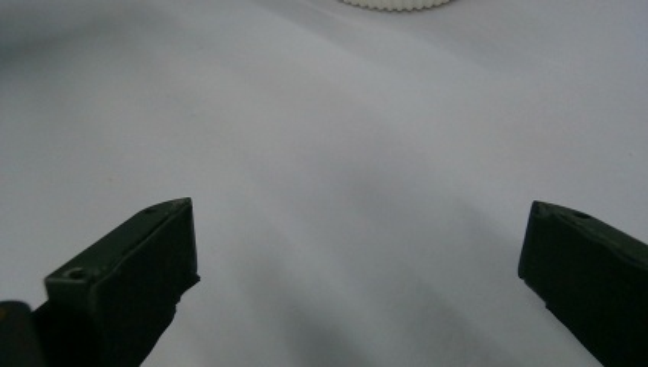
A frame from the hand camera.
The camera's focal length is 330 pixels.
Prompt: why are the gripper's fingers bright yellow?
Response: they're not yellow, they're black

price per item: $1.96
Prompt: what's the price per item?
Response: $1.96

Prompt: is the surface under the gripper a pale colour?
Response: yes, it's pale

Prompt: Estimate the real-world distance between pixel <236, 184> and the white table at <321, 153>.
Response: approximately 45 mm

Prompt: Ranking pixel <281, 37> and pixel <236, 184> by distance from the camera, which comes out farther?
Response: pixel <281, 37>

Prompt: Is the camera more than 300 mm away from the white table at <321, 153>?
Response: no

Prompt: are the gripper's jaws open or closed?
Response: open

